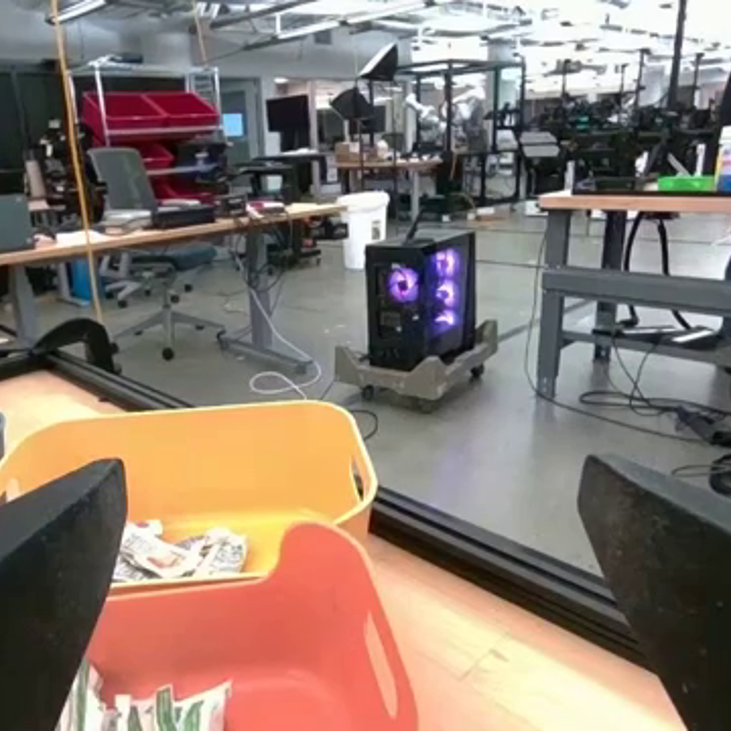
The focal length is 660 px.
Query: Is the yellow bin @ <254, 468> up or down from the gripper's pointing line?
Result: down
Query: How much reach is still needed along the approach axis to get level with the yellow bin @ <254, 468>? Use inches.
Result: 11.7 in
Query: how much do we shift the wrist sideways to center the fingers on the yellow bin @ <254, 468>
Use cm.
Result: left by 3.1 cm
